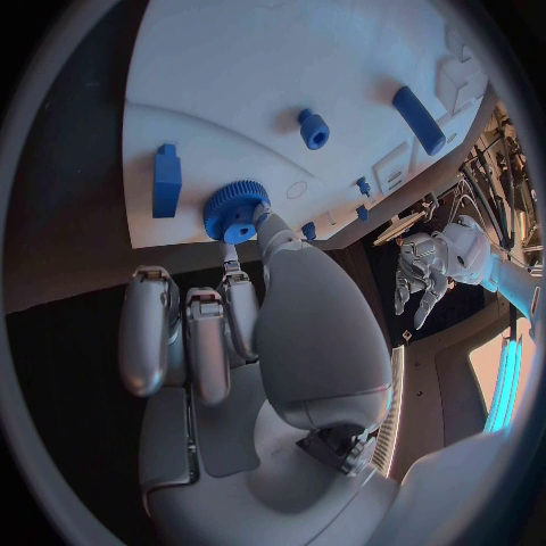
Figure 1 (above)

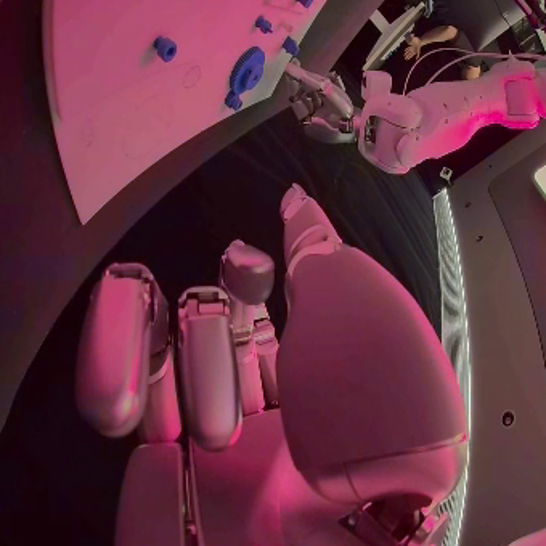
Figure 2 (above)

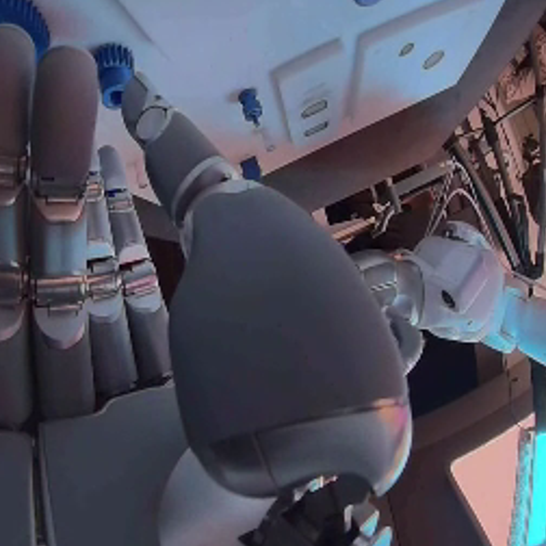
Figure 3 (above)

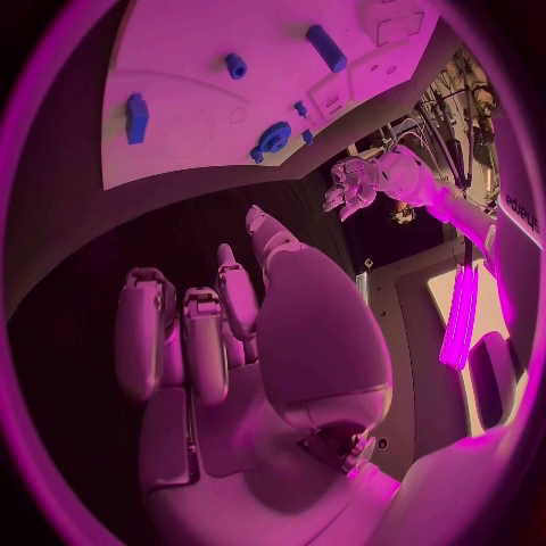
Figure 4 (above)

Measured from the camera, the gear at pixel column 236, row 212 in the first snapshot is 11.0 cm away.
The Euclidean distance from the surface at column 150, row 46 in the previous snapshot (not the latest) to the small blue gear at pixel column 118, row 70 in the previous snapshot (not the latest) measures 2.2 cm.
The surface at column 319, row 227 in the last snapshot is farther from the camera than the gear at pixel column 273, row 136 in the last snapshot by 152.1 cm.
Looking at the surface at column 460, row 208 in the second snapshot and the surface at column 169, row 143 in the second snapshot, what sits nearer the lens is the surface at column 169, row 143 in the second snapshot.
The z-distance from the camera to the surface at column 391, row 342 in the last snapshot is 136.8 cm.
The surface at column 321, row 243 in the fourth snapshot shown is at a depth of 166.7 cm.
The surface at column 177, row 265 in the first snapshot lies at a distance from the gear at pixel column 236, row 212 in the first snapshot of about 13.2 cm.
